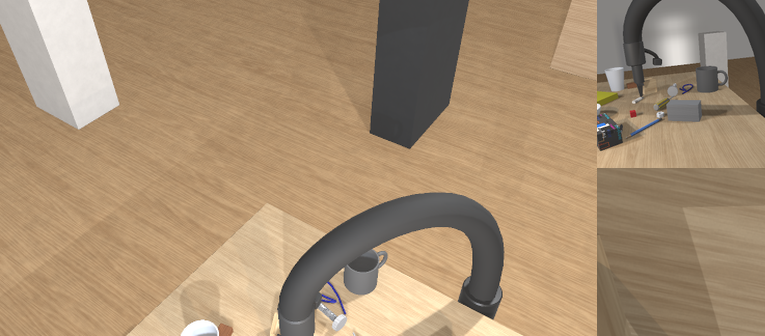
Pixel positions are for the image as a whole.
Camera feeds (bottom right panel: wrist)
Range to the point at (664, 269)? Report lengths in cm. approximately 11.4 cm
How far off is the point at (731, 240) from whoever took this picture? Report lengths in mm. approximately 110 mm
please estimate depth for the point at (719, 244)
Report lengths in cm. approximately 11.1 cm
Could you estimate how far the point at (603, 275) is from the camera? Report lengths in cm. approximately 10.9 cm
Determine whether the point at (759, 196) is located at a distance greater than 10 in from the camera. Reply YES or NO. NO
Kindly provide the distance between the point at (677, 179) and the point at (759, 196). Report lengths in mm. approximately 26 mm
